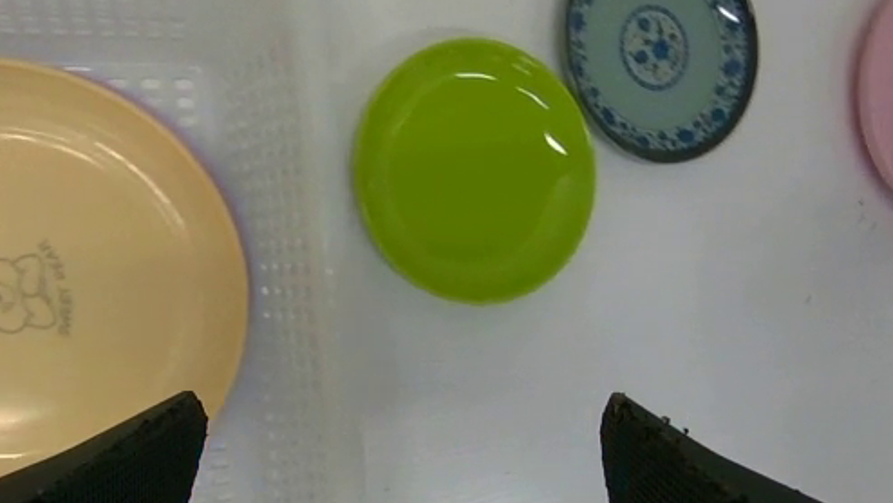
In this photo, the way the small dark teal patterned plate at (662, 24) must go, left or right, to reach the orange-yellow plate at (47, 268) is left.
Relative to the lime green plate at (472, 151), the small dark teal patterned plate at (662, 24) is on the right in the image.
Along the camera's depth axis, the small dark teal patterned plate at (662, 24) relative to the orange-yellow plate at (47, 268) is farther.
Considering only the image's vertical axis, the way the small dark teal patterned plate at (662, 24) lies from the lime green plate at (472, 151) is up.
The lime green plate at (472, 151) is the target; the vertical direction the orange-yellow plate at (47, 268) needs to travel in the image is up.
